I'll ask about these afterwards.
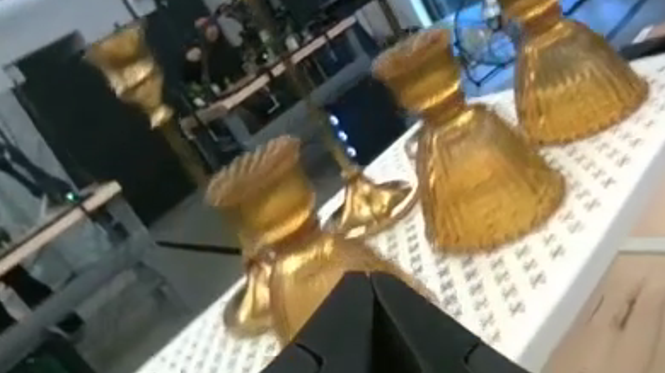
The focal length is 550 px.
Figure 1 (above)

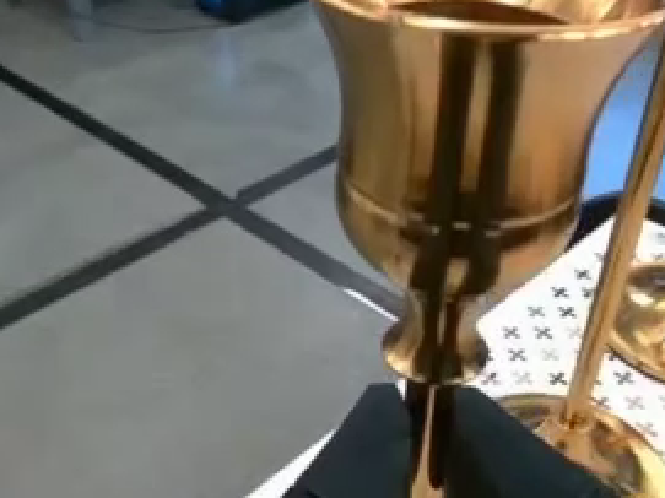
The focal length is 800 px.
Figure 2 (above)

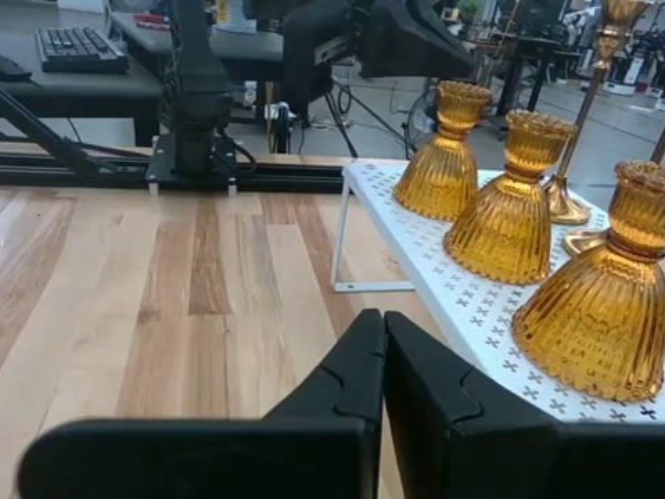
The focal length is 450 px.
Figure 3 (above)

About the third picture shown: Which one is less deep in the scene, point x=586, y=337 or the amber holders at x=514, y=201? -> point x=586, y=337
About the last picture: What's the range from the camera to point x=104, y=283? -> 0.44m
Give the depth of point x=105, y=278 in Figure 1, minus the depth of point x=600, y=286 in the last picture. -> 2.61m
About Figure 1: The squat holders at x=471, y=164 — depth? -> 0.25m
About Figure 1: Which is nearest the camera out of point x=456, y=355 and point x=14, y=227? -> point x=456, y=355
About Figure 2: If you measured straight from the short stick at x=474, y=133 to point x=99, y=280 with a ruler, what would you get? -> 1.94m
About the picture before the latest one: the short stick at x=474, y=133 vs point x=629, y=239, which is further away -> point x=629, y=239
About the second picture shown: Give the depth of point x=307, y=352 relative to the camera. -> 1.73m
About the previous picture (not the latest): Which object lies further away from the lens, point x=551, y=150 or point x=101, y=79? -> point x=101, y=79
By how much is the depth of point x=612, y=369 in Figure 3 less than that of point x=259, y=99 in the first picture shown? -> 3.26m
